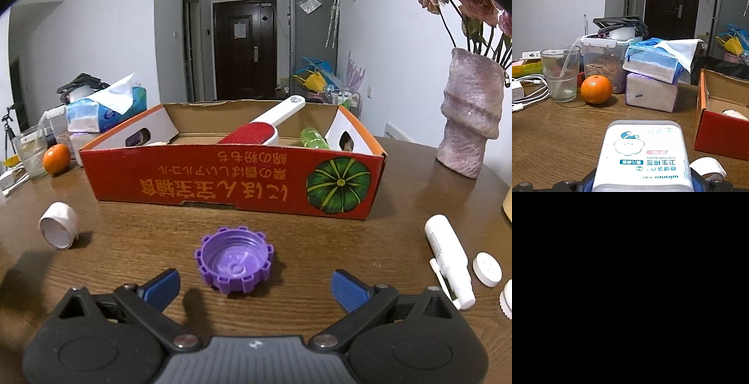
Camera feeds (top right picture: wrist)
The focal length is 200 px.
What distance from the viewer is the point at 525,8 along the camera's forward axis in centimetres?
274.4

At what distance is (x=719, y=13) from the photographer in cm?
257.4

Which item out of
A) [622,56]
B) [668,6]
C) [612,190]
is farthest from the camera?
[668,6]

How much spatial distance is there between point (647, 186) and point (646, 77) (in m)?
0.31

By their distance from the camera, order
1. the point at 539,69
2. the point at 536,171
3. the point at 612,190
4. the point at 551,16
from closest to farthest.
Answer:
the point at 612,190 < the point at 536,171 < the point at 539,69 < the point at 551,16

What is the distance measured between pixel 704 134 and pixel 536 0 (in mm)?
3242

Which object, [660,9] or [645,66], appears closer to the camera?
[645,66]

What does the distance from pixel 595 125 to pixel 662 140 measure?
0.800ft

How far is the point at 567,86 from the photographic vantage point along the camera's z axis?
0.42 m

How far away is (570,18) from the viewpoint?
2661 millimetres

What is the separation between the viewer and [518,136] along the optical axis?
30.7 centimetres

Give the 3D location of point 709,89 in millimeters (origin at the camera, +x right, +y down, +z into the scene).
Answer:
(194, -20, 480)

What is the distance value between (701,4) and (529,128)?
4709mm

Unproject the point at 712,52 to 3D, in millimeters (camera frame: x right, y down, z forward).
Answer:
(1225, -688, 2861)

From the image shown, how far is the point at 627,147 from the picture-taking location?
0.12 m

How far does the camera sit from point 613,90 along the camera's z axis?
470mm

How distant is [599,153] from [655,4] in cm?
471.6

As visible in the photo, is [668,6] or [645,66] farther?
[668,6]

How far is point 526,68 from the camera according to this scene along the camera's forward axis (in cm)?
52.0

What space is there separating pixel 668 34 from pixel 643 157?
4803 mm

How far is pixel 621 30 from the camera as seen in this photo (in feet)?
1.45

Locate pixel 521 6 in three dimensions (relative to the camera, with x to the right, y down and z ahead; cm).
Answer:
(-179.4, -152.4, 275.0)

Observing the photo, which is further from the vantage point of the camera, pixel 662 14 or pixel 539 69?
pixel 662 14
